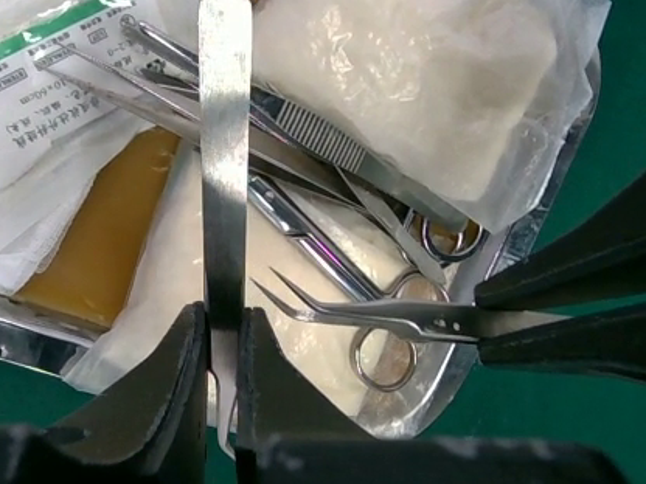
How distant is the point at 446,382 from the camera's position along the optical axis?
0.807 feet

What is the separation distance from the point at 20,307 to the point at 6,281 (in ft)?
0.04

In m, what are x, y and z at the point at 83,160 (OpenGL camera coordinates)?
(-0.073, 0.025, -0.178)

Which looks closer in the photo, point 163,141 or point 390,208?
point 163,141

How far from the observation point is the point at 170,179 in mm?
195

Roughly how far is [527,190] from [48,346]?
174 millimetres

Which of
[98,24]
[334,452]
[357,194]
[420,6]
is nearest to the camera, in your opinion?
[334,452]

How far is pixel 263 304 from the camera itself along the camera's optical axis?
0.20 metres

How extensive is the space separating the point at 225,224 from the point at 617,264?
0.246 ft

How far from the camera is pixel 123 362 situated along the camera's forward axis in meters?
0.19

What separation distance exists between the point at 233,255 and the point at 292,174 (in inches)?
2.99

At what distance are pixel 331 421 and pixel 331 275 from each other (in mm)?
137

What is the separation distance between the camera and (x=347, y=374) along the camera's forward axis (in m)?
0.22

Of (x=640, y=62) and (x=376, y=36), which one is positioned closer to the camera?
(x=376, y=36)

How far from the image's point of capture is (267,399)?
0.09 meters

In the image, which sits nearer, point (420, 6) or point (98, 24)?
point (98, 24)

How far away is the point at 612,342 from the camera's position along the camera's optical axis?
0.12 metres

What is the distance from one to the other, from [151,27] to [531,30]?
12.0 centimetres

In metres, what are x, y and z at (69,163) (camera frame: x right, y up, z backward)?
(-0.076, 0.023, -0.175)

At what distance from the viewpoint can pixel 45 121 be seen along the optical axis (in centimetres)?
16.5

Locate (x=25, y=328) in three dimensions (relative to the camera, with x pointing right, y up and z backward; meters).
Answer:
(-0.095, -0.028, -0.185)

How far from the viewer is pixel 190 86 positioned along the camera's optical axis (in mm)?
180

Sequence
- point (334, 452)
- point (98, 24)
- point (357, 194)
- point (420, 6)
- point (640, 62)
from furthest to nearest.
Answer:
point (640, 62)
point (357, 194)
point (420, 6)
point (98, 24)
point (334, 452)
